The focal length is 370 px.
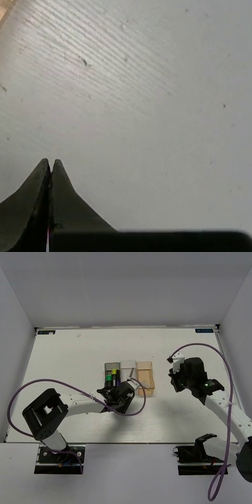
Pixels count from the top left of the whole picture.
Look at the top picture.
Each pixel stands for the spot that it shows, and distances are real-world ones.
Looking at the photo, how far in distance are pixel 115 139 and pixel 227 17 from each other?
0.404 ft

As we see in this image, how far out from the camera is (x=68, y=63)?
266mm

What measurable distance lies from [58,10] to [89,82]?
5.6 centimetres

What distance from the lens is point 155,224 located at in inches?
11.18

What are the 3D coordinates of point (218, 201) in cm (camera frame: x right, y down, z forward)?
(6.9, 5.7, 29.4)

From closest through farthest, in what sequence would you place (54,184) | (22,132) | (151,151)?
(54,184)
(22,132)
(151,151)

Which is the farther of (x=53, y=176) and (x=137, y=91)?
(x=137, y=91)

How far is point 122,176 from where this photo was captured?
0.911 ft

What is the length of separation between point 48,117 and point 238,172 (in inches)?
5.88

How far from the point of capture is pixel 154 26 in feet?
0.912

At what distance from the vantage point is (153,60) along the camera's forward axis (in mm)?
279

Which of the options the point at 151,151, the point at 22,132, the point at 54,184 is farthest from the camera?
the point at 151,151

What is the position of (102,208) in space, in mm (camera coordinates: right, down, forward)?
(-18, 61, 275)

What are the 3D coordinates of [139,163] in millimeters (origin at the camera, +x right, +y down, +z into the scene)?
(10, 28, 280)

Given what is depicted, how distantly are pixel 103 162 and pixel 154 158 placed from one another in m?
0.038

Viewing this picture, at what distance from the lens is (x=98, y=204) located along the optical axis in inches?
10.82

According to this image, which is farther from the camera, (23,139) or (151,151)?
(151,151)

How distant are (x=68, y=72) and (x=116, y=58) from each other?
0.037m

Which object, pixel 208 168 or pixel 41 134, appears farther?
pixel 208 168

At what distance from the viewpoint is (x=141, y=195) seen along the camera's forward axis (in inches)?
11.06

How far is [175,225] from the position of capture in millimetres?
287

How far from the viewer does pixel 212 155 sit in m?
0.291
